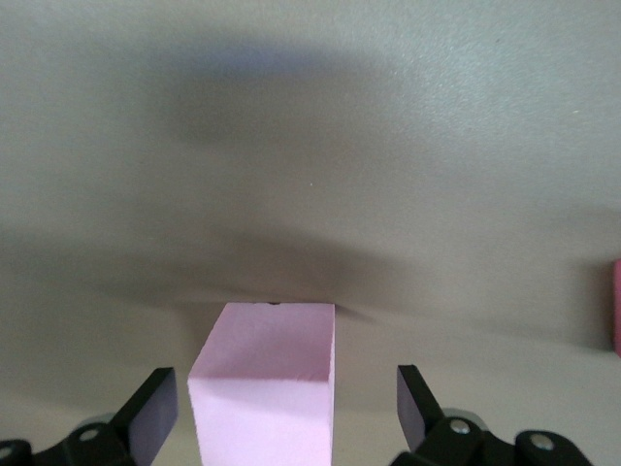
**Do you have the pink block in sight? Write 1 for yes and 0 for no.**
1

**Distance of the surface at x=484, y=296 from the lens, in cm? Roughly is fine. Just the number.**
20

